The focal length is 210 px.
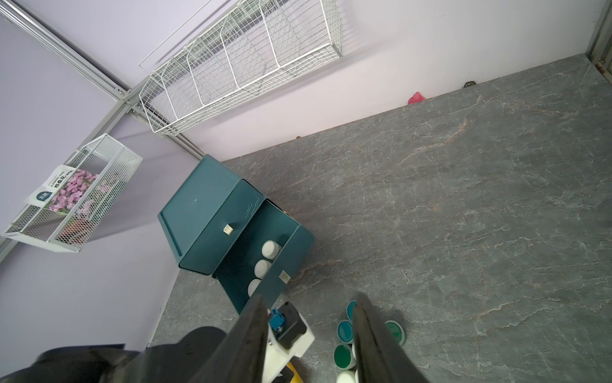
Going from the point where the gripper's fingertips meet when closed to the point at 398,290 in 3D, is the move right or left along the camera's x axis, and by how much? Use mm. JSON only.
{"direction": "right", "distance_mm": 167}

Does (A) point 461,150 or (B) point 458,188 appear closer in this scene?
(B) point 458,188

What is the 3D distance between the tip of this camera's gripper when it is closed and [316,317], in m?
0.400

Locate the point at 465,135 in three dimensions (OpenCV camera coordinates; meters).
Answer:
(0.354, -0.105, 0.481)

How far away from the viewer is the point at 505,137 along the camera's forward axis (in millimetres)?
437

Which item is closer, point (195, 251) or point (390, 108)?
point (195, 251)

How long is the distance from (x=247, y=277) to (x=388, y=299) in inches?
11.24

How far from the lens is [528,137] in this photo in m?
0.417

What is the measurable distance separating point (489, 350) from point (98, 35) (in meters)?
1.074

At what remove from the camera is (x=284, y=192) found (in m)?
0.674

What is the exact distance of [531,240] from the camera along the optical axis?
341mm

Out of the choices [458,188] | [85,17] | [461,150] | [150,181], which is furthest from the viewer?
[150,181]

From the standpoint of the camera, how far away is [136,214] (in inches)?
28.04

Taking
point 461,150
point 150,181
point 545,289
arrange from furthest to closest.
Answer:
1. point 150,181
2. point 461,150
3. point 545,289

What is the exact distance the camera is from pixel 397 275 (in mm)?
407

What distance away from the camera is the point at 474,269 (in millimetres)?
357

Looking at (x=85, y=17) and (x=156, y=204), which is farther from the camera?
(x=156, y=204)

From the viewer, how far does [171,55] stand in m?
0.605

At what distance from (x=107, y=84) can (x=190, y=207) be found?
0.571 meters

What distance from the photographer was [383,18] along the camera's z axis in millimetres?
458

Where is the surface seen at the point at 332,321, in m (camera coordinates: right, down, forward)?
(0.050, 0.247, 0.423)

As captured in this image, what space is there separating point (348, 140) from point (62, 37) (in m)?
0.874

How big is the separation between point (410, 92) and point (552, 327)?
505mm

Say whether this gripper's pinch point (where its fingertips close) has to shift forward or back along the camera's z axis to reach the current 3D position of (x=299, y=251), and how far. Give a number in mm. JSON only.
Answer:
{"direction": "forward", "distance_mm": 317}

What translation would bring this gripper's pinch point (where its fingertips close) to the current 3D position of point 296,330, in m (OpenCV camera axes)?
(-0.012, 0.096, 0.139)

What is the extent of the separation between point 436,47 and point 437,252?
416 mm

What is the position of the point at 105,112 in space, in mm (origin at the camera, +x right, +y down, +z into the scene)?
(-654, -223, 692)
